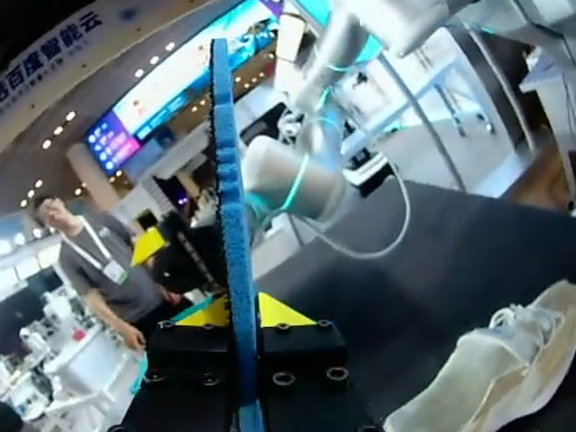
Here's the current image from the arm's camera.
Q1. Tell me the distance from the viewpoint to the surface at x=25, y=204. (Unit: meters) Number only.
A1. 5.386

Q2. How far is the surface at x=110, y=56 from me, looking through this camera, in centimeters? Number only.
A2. 402.9

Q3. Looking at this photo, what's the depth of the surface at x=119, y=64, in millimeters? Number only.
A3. 4848

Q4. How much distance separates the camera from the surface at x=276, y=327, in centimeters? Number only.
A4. 9.0

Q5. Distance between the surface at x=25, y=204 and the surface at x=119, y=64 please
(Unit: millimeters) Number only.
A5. 4538

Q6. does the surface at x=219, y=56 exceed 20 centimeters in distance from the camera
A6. No

